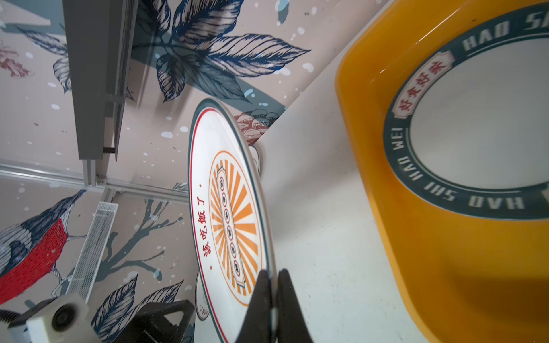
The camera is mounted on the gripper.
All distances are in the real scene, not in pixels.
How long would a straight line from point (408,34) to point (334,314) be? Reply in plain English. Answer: Roughly 39.3 centimetres.
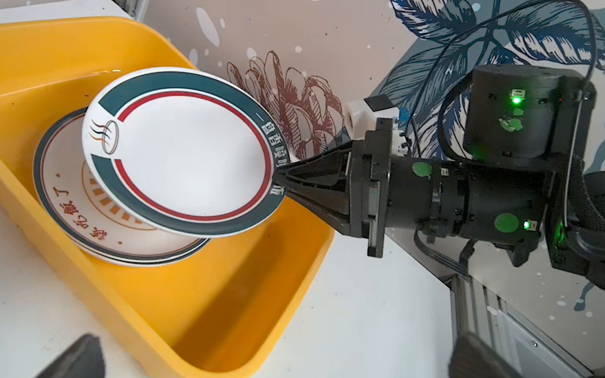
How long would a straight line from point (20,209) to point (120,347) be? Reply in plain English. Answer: Roughly 12.1 centimetres.
